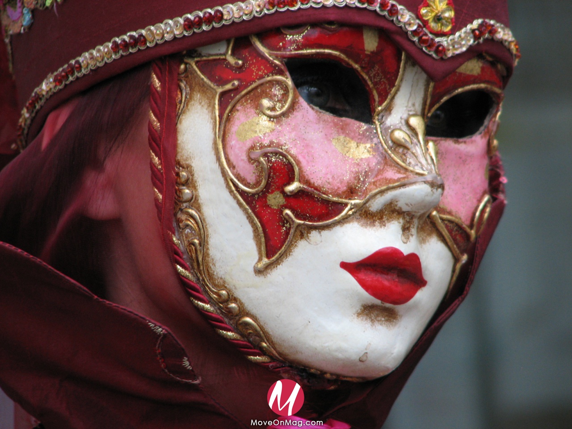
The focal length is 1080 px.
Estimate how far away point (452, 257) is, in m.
0.64
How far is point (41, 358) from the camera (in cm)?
59.7
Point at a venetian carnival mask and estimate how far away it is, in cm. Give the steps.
Pixel: (329, 189)
Endpoints: (326, 375), (332, 23)
Size in the image = √((332 − 326)² + (375 − 23)²) = 352 px
Physical size ≈ 19.5 cm
Depth = focal length × physical size ÷ size in the image = 1080 × 19.5 ÷ 352 = 59.8 cm
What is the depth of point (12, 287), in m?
0.60
